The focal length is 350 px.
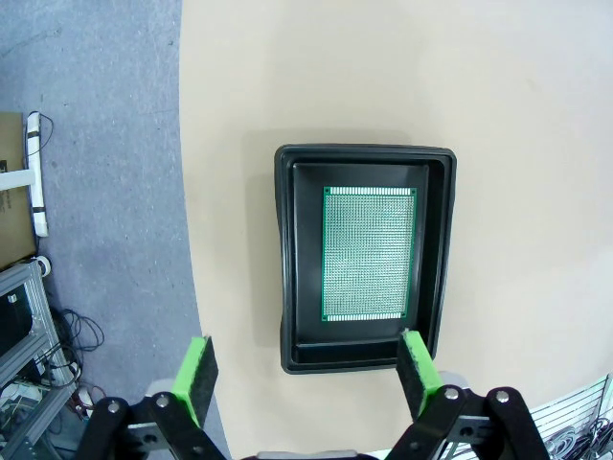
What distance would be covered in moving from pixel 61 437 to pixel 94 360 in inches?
27.83

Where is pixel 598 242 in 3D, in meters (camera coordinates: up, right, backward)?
(-0.010, 0.356, -0.315)

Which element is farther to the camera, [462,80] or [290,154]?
[462,80]

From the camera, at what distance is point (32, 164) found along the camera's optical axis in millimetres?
1014

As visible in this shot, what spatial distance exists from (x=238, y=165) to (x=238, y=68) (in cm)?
7.9

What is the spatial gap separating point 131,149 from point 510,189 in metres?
1.149

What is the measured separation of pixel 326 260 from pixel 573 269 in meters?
0.298

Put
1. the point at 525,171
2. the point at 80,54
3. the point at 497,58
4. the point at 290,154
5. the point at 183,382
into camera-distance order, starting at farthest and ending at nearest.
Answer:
1. the point at 80,54
2. the point at 525,171
3. the point at 497,58
4. the point at 290,154
5. the point at 183,382

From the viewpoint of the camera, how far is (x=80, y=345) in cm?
122.9

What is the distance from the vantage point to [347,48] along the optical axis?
0.253m

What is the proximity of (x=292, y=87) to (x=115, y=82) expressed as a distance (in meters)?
1.090

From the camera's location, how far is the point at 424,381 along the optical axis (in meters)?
0.102

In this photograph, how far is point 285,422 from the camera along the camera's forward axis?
332mm

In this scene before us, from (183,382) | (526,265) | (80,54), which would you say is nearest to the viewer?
(183,382)

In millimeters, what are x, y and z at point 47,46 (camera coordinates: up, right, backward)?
(747, -1030, -937)

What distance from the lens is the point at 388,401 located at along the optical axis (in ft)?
1.098

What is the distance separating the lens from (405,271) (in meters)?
0.297

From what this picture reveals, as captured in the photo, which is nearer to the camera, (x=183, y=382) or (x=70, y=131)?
(x=183, y=382)

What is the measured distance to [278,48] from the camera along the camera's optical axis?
25.0 centimetres

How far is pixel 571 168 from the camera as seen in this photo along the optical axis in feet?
0.954

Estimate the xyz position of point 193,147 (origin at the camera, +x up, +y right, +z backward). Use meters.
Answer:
(0.071, -0.091, -0.263)

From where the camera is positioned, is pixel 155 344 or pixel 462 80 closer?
pixel 462 80

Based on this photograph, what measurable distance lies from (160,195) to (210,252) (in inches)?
37.25
